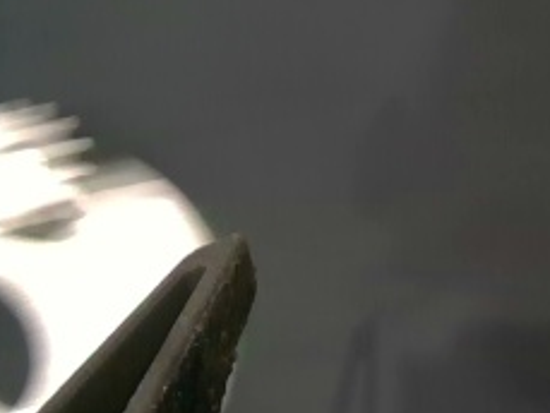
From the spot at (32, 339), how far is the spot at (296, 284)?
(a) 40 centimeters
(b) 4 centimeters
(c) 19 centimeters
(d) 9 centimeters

d

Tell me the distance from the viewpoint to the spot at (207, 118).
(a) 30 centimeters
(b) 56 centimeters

a

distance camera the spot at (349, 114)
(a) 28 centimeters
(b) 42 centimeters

a

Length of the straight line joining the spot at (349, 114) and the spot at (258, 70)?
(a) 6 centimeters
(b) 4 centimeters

b

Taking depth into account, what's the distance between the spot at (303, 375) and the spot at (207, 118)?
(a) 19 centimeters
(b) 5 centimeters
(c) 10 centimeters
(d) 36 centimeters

c

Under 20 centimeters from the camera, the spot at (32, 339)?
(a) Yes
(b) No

b

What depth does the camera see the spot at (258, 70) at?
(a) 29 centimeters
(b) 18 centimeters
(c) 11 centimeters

a

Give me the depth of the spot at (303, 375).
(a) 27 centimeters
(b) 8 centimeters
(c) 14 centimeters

a

